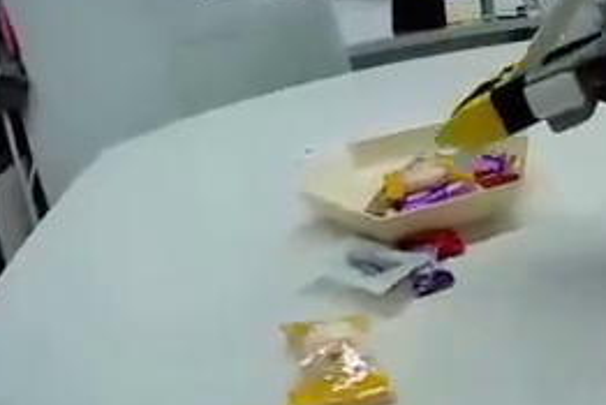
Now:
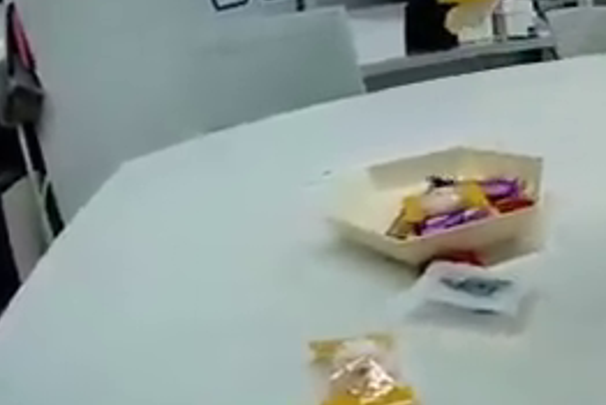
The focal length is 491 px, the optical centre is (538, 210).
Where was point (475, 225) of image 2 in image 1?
[457, 201]
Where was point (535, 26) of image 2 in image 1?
[524, 6]
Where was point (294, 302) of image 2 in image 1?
[269, 283]
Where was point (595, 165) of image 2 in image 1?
[583, 141]
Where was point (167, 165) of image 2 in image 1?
[149, 148]
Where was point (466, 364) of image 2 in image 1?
[444, 348]
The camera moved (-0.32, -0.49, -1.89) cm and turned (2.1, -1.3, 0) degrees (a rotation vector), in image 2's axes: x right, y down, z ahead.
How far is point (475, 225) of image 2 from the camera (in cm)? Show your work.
Match in image 1: (457, 201)
Lens distortion: small
With the camera's turn undone = (457, 201) rotated by (-2.1, 1.3, 0) degrees = (468, 219)
Parallax in x = 468 - 475 = -7 px, too small to triangulate
Depth by eye ≈ 36.8 cm
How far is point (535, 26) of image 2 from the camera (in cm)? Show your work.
Match in image 1: (524, 6)
Lens distortion: too large to triangulate
Depth by eye ≈ 270.3 cm
